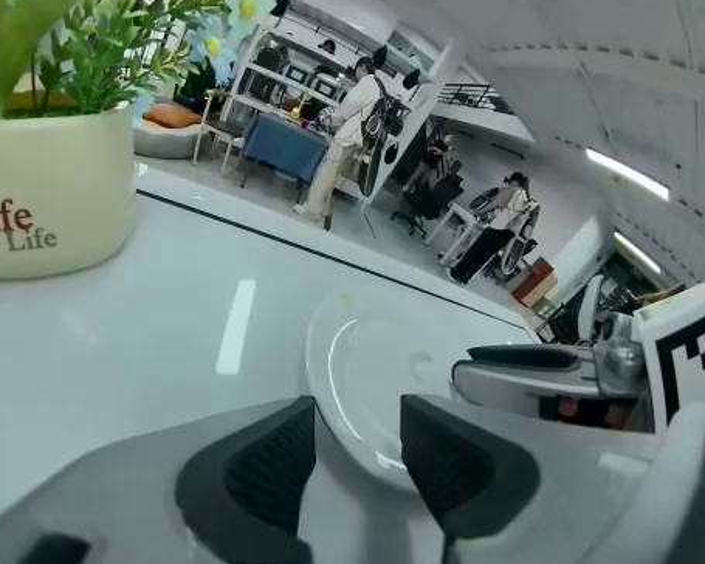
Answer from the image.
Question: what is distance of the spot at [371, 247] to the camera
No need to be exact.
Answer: around 237 centimeters

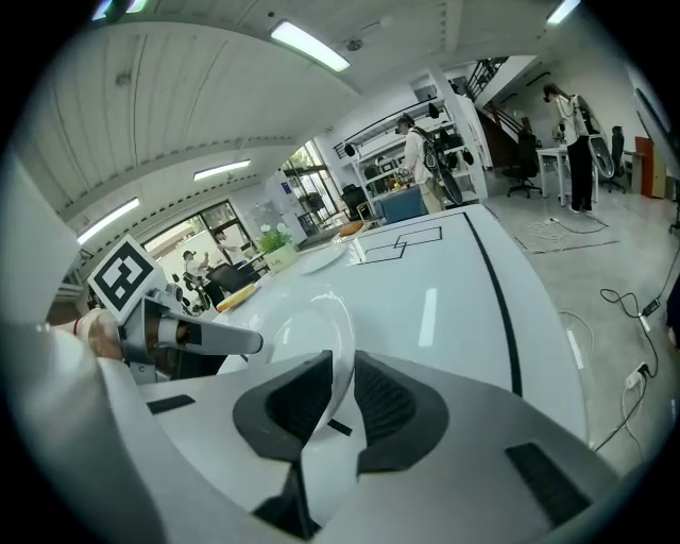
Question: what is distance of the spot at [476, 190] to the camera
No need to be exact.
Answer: around 226 centimeters

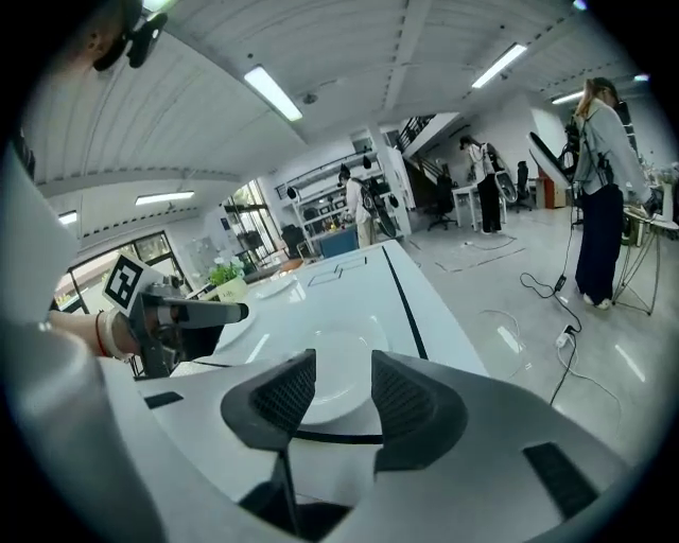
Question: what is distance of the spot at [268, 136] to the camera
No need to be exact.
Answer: around 231 centimeters

